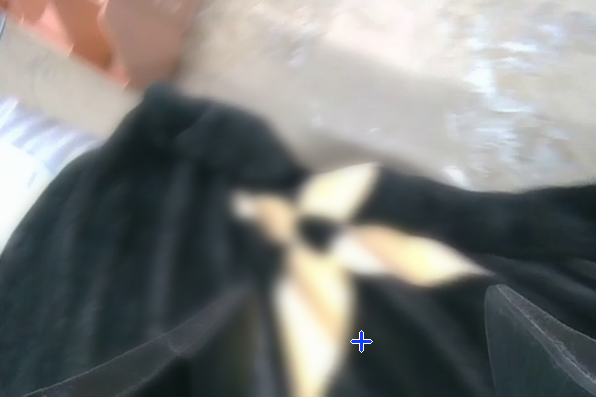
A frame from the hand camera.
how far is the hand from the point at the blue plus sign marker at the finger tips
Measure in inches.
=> Something like 2.6 in.
